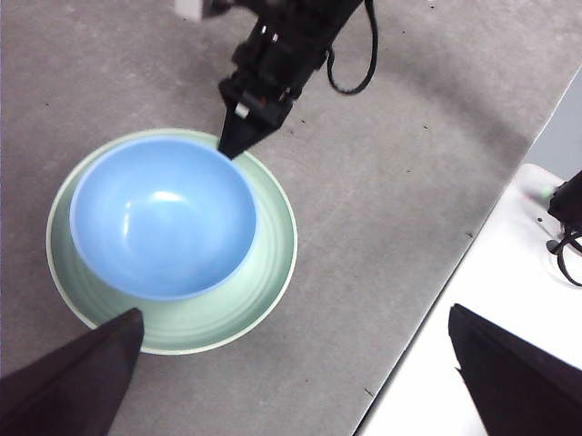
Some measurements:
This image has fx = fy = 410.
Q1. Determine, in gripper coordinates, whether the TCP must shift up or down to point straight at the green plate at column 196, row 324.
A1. Down.

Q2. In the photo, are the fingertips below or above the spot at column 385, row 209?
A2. Below.

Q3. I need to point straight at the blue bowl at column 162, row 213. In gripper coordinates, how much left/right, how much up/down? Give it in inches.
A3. Left: 4.8 inches; down: 2.1 inches.

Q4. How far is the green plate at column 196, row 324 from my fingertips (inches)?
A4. Roughly 11.0 inches.

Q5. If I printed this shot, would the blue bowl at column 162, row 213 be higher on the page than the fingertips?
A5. Yes.

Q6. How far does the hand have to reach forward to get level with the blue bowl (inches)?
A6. Roughly 9.5 inches.

